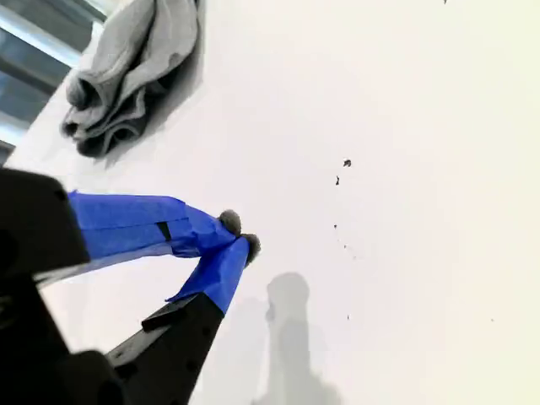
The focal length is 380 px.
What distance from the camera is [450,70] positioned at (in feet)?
0.48

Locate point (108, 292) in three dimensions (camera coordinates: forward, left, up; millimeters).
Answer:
(253, 109, -60)

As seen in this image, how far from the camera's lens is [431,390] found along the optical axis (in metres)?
0.11

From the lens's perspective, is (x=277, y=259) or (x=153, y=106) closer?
(x=277, y=259)

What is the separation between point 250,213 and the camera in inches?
7.58

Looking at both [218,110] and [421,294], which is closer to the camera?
[421,294]

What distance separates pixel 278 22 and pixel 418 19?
107mm

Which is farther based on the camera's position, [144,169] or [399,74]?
[144,169]

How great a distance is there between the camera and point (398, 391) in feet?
0.38

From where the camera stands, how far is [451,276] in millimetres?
118

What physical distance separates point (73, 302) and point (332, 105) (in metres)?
0.23

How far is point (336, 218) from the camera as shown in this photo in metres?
0.16

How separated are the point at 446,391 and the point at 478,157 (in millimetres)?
73

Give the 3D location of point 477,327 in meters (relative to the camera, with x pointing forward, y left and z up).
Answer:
(0.109, -0.058, -0.036)

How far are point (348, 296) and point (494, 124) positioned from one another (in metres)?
0.08

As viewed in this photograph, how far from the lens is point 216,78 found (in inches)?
10.90

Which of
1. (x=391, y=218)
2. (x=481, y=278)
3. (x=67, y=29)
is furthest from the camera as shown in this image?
(x=67, y=29)

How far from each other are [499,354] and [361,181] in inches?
2.96

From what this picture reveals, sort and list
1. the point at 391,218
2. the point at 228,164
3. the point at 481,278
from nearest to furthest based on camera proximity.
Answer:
1. the point at 481,278
2. the point at 391,218
3. the point at 228,164

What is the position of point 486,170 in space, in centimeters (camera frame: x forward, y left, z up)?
(12.3, -6.9, 1.0)

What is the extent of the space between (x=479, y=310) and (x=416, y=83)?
0.09 m

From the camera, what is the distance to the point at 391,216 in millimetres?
139

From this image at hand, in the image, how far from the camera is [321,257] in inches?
6.03
